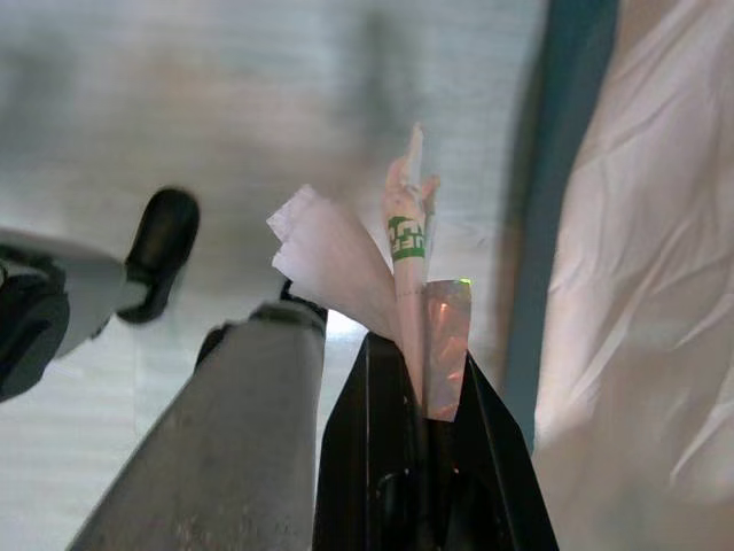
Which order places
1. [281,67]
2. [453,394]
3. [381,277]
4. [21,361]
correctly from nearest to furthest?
1. [453,394]
2. [381,277]
3. [21,361]
4. [281,67]

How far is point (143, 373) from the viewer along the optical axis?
2.097ft

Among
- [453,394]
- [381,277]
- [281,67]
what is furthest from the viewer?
[281,67]

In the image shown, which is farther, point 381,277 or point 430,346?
point 381,277

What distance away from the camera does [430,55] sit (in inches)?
23.03

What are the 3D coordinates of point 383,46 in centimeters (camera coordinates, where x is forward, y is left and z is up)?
(58.2, -2.0, 28.2)

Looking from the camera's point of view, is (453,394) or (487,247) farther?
(487,247)

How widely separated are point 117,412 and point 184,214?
296 millimetres

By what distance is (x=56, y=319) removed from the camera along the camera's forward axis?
32.6 centimetres

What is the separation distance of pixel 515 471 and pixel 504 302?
611 mm

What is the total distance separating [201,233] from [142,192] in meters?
0.095

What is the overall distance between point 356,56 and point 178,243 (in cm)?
32.3

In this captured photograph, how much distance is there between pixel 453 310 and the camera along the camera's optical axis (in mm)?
79

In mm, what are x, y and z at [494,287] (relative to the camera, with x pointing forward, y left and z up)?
(650, -176, -19)

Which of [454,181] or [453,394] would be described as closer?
[453,394]

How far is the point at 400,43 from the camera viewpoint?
1.905 ft

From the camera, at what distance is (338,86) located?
1.928ft

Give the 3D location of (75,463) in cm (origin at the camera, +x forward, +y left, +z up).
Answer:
(66.6, 41.3, -26.7)

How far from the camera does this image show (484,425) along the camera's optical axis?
0.236ft

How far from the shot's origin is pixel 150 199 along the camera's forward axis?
620 millimetres

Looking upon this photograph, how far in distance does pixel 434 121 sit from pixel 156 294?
0.415 meters

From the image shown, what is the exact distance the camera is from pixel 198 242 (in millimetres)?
623

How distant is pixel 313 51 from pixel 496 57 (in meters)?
0.228
